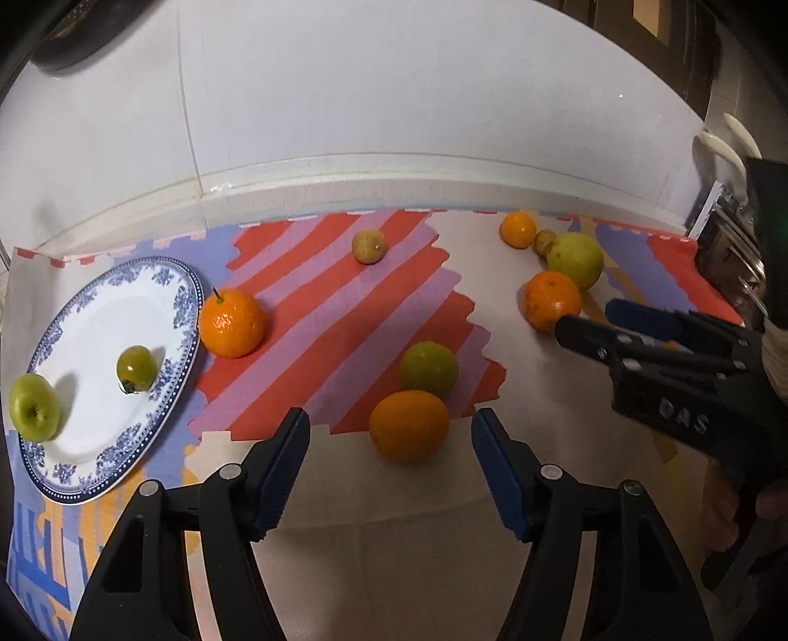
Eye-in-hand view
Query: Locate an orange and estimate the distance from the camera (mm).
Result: [409, 425], 121 mm
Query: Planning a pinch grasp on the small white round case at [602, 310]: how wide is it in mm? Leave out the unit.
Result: small white round case not found
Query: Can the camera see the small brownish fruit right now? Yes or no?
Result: yes
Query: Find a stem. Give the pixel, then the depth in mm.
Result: [217, 294], 144 mm
